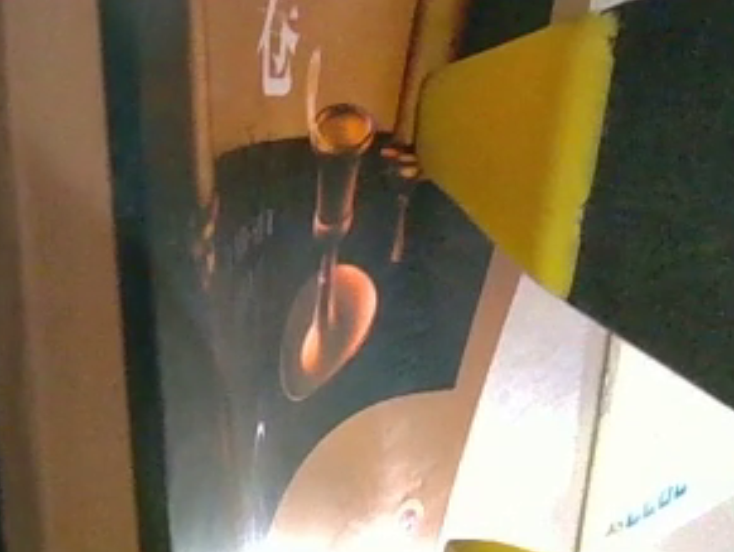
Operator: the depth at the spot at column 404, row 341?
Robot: 0.166 m
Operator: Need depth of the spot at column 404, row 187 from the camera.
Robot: 0.152 m
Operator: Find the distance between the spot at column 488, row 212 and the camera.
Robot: 0.134 m
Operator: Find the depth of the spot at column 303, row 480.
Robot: 0.160 m
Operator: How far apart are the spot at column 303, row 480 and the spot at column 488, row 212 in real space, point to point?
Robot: 0.055 m
